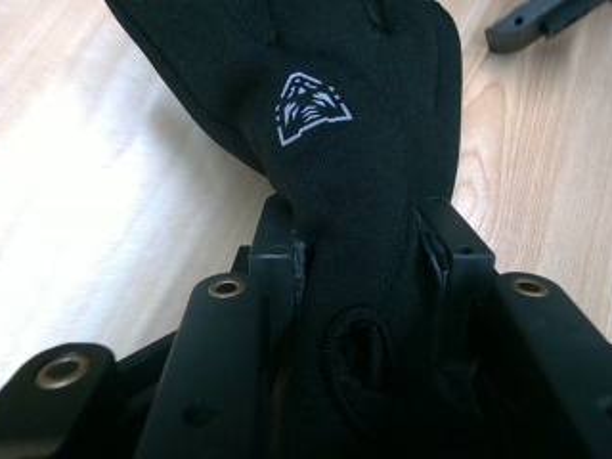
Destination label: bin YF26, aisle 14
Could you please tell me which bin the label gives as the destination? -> YF26
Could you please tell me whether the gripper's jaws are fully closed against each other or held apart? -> Held apart, partly open
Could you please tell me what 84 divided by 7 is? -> 12
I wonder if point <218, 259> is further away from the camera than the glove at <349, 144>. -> yep
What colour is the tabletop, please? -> Light wood brown
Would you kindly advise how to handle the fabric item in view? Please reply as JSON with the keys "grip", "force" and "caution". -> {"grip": "pinch a thick fold of the fabric between both jaws", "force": "gentle but firm", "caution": "lift slowly so that it does not slip or snag"}
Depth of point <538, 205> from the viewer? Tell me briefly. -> It's about 6.2 inches away.
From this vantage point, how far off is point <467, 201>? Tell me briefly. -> Maybe 6.0 inches.
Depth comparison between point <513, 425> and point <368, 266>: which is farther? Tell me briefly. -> Point <368, 266>, by depth.
